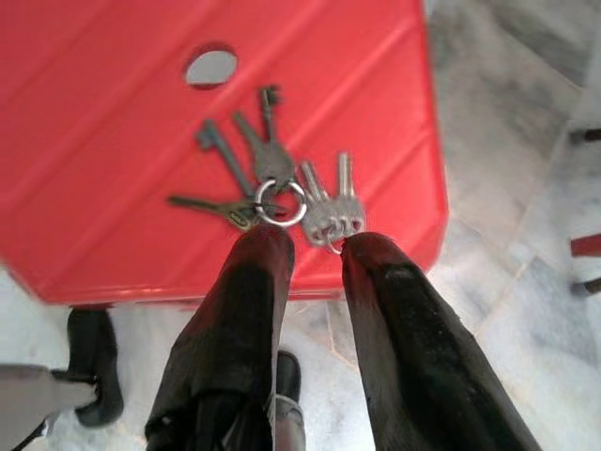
Looking at this photo, would you say the surface at column 588, row 96 is nearer to the camera than the surface at column 451, row 338? Return JSON.
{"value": false}
Looking at this photo, would you say the surface at column 71, row 220 is nearer to the camera than the surface at column 187, row 330? Return JSON.
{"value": false}
How far away does the surface at column 420, row 128 sit from the point where this was shot? (in centimetres) Return JSON.
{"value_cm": 21.7}
Can you tell how far the surface at column 82, row 99 is from the camera? (in centimetres) Return JSON.
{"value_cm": 22.0}
